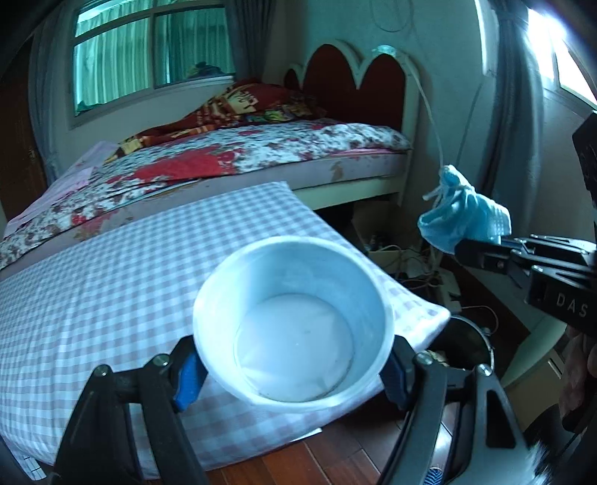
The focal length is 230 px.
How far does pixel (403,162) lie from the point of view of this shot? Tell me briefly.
Pixel (403,162) sits about 0.909 m away.
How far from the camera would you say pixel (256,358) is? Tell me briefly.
0.109 m.
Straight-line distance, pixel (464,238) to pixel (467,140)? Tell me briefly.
0.900 m
